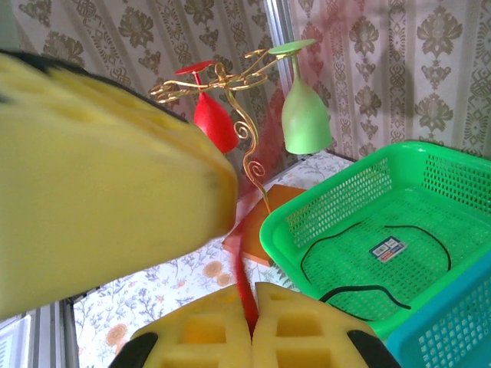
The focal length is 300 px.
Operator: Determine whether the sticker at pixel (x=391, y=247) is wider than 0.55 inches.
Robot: yes
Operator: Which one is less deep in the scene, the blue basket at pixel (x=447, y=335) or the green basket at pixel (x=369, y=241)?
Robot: the blue basket
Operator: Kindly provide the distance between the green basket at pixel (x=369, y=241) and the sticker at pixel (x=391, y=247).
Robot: about 3.7 centimetres
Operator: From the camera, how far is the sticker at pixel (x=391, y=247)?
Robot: about 50.7 centimetres
